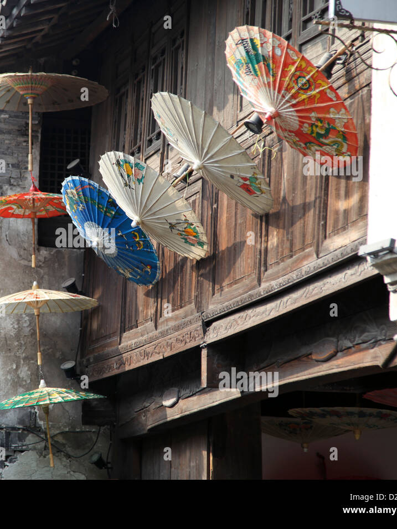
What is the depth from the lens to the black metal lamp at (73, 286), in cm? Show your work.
Edge pixels: (71, 277), (81, 294)
Physical size across the line of sight ≈ 22.0 cm
Size in the image = √((81 - 71)² + (294 - 277)²) = 20 px
Focal length ≈ 1030 px
Depth = focal length · physical size / size in the image = 1030 · 22.0 / 20 = 1133.0 cm
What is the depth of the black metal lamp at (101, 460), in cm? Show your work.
Edge pixels: (94, 454), (109, 469)
Physical size across the line of sight ≈ 24.3 cm
Size in the image = √((109 - 94)² + (469 - 454)²) = 21 px
Depth = focal length · physical size / size in the image = 1030 · 24.3 / 21 = 1191.9 cm
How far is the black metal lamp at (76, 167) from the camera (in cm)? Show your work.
Edge pixels: (66, 168), (86, 168)
Physical size across the line of sight ≈ 24.3 cm
Size in the image = 86 - 66 = 20 px
Depth = focal length · physical size / size in the image = 1030 · 24.3 / 20 = 1251.5 cm
